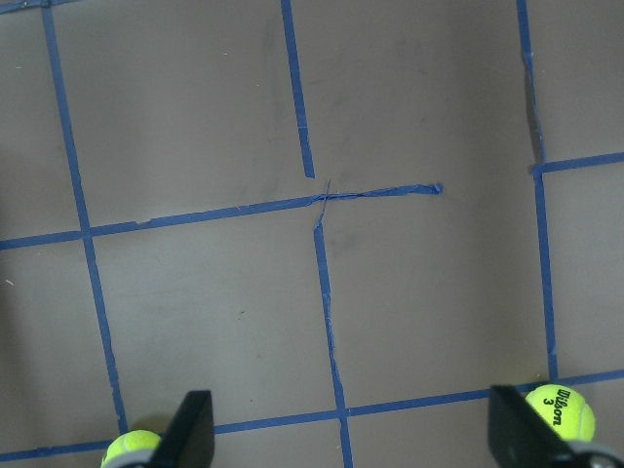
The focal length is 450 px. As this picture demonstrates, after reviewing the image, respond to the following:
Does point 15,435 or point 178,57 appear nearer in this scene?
point 178,57

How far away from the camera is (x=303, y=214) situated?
0.480 metres

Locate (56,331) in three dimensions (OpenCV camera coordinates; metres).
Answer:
(-0.281, 0.105, 0.493)

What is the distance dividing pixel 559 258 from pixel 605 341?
109 mm

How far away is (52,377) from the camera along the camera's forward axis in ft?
1.636

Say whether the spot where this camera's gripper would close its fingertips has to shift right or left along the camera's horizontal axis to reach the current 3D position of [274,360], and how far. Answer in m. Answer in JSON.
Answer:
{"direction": "left", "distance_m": 0.055}

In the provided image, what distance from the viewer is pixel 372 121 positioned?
0.470m

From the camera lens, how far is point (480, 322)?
1.618 feet

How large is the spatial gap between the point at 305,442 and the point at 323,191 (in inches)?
11.03

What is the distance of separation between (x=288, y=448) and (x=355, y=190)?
298 millimetres

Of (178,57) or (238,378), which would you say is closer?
(178,57)

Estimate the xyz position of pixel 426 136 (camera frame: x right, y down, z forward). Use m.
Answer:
(0.118, -0.103, 0.472)

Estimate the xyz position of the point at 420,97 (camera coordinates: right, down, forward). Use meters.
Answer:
(0.111, -0.142, 0.468)

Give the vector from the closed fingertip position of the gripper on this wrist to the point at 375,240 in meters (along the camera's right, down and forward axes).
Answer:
(0.055, -0.053, 0.323)

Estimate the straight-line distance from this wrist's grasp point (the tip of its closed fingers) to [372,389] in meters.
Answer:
0.362

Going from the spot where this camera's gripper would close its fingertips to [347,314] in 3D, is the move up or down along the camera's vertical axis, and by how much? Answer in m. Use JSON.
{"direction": "down", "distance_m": 0.028}

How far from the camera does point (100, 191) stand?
18.78 inches

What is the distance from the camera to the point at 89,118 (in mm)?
469

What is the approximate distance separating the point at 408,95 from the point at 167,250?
0.301 m

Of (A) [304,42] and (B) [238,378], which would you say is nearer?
(A) [304,42]

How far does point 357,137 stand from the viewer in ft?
1.548

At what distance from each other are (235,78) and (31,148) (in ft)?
0.742

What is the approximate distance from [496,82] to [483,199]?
0.396 feet

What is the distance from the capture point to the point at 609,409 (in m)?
0.503

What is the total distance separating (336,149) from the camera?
473 mm
